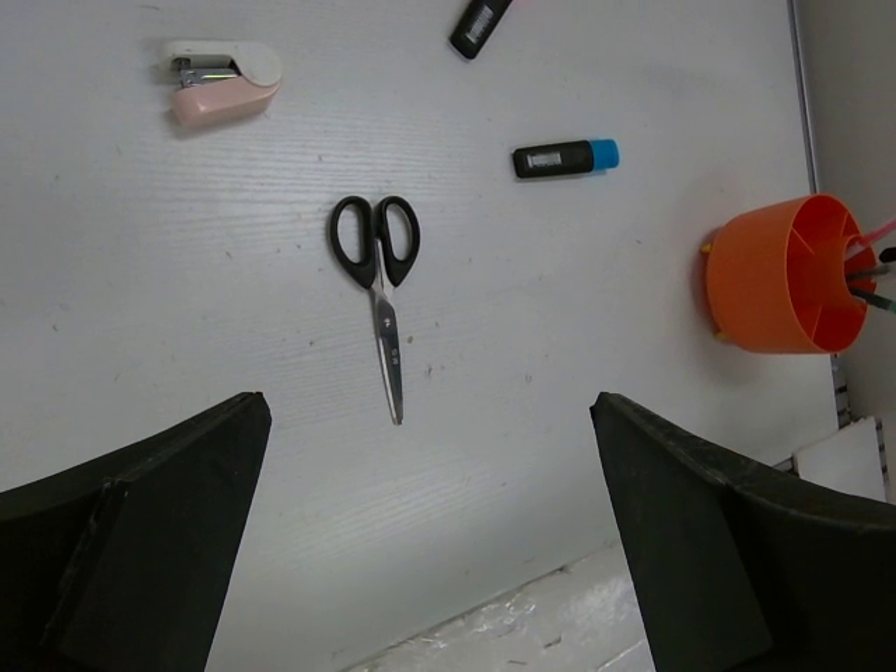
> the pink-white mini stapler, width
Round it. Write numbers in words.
five centimetres
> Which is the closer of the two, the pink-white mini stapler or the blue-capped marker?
the pink-white mini stapler
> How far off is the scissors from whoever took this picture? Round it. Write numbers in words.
thirty-seven centimetres
